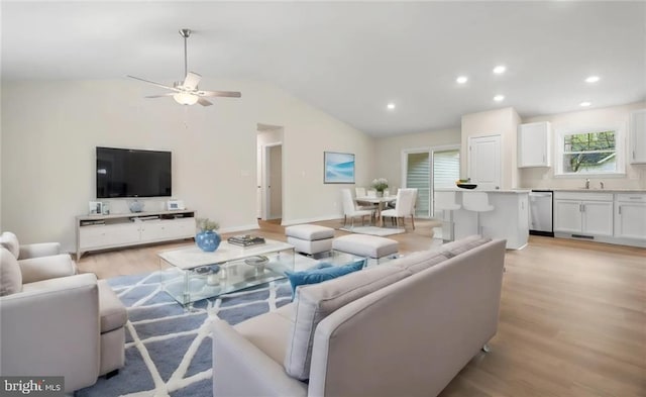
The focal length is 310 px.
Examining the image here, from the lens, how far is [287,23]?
400 cm

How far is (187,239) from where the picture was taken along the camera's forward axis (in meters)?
5.61

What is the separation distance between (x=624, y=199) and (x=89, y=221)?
8269 mm

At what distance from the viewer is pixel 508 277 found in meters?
3.42

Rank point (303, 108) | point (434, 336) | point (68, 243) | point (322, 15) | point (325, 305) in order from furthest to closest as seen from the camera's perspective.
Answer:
point (303, 108) → point (68, 243) → point (322, 15) → point (434, 336) → point (325, 305)

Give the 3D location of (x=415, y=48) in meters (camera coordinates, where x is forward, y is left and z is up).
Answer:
(4.68, -1.39, 2.25)

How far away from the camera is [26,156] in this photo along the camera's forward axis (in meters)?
4.29

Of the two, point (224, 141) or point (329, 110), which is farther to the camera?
point (329, 110)

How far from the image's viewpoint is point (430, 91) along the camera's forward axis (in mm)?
6078

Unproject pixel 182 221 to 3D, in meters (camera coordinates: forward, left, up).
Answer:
(5.29, 2.39, -0.39)

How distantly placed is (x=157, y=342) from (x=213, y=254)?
1041mm

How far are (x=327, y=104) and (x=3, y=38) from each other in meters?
5.66

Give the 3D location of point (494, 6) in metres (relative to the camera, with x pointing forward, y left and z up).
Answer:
(3.55, -1.95, 2.19)

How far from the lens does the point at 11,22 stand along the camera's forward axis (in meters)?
2.69

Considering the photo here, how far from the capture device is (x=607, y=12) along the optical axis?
3.52 metres

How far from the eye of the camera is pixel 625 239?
5.08 meters

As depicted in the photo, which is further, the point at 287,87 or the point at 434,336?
the point at 287,87

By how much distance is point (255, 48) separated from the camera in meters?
4.72

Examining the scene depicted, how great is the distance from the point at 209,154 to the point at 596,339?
5.91m

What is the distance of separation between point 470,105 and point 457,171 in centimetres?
224

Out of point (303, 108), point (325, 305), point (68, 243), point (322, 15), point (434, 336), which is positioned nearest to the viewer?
point (325, 305)

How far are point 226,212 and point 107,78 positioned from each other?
2935 millimetres

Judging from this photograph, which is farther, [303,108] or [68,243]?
[303,108]
